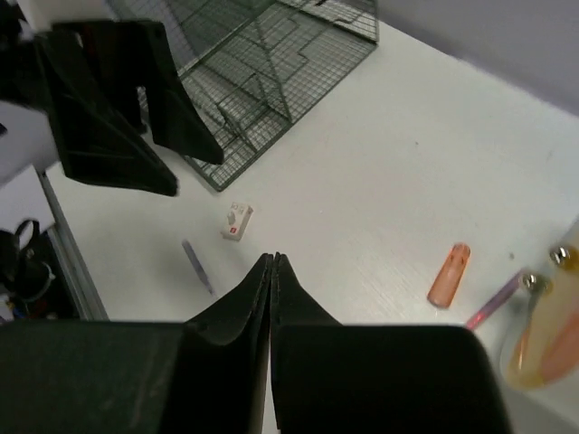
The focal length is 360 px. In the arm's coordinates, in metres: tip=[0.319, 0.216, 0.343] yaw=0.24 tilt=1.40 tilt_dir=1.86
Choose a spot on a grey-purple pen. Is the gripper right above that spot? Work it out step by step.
Grey-purple pen: at (505, 293)
Going straight down, the gripper lands at: (349, 363)
Gap right in the picture ~ 0.190 m
Gap up in the picture ~ 0.072 m
Picture right, in the arm's axes = (cos(yaw), sin(yaw)) = (cos(0.24), sin(0.24)) = (0.971, 0.238)
Picture up, in the arm's axes = (-sin(yaw), cos(yaw)) = (-0.238, 0.971)
Move = gap right * picture right + gap up * picture up = 0.190 * (0.971, 0.238) + 0.072 * (-0.238, 0.971) = (0.167, 0.115) m
Goal = tip + move = (0.319, 0.216) + (0.167, 0.115) = (0.486, 0.331) m
Length of the move = sqrt(0.167**2 + 0.115**2) = 0.203 m
Lined up (within 0.02 m)? 0.203 >= 0.02, so no
